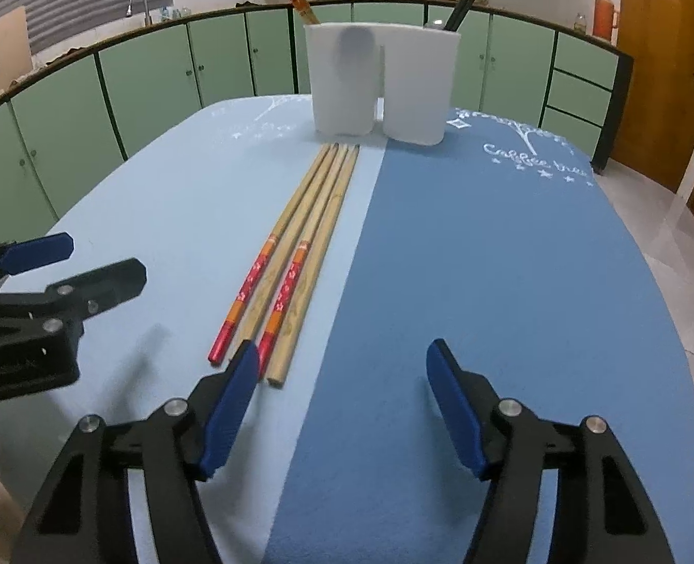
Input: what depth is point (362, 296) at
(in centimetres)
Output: 16.6 cm
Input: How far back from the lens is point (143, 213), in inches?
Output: 9.0 in
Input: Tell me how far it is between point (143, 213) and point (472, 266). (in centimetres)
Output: 26.0 cm
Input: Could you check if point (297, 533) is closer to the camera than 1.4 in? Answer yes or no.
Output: no
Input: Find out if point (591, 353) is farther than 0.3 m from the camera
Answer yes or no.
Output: no
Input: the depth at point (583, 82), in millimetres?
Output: 1070 mm
